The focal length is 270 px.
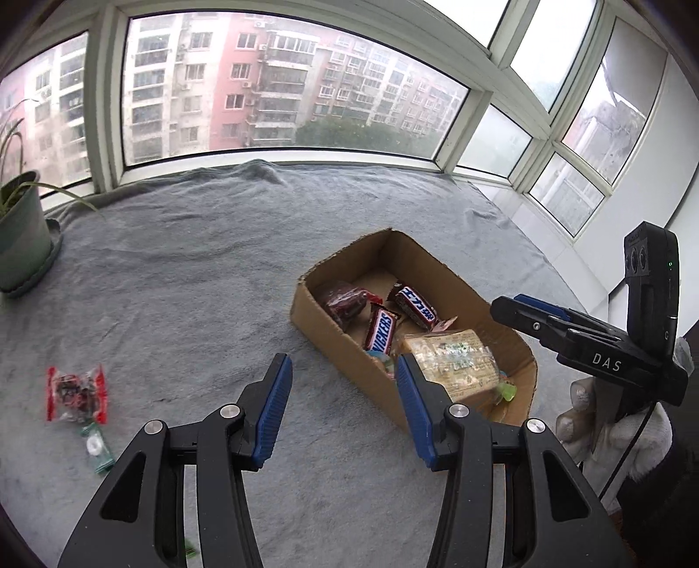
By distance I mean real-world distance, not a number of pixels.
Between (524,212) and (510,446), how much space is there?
1.50 meters

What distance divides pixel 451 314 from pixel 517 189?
4.149 feet

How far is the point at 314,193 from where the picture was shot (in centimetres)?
45.5

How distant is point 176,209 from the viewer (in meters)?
0.33

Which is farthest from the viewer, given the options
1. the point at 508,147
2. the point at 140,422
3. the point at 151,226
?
the point at 508,147

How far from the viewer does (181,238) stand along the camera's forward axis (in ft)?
0.99

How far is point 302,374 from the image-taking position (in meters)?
0.24

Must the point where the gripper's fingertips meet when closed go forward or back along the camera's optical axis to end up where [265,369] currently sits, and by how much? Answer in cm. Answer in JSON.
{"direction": "forward", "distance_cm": 10.5}

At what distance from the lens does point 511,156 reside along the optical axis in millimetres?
984

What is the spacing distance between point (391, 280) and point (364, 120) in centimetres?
43.3

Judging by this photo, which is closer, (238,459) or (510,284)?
(238,459)

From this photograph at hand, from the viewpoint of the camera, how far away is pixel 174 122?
33.0 cm

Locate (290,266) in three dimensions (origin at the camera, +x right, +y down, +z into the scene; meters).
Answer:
(-0.067, -0.030, 0.328)

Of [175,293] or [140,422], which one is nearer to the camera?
[140,422]

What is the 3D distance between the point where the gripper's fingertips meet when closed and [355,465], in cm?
13.8

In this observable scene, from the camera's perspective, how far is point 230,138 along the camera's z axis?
0.42 m

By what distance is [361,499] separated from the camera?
18.0cm

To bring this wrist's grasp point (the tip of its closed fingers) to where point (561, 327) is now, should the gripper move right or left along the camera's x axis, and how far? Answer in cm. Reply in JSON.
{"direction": "right", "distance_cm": 13.1}

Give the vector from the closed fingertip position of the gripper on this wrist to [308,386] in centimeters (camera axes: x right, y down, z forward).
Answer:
(-3.3, 5.4, 10.8)

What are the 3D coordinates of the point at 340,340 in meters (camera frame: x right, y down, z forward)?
(-0.003, 0.041, 0.220)

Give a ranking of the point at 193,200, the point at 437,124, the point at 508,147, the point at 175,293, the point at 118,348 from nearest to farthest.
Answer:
the point at 118,348, the point at 175,293, the point at 193,200, the point at 437,124, the point at 508,147

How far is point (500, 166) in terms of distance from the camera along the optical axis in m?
1.01

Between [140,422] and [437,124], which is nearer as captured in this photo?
[140,422]

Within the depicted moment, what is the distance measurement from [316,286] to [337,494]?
198 mm

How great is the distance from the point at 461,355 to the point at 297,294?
179mm

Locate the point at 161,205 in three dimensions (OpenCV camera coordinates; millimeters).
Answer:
(-280, -130, 328)

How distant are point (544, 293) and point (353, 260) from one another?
0.51 metres
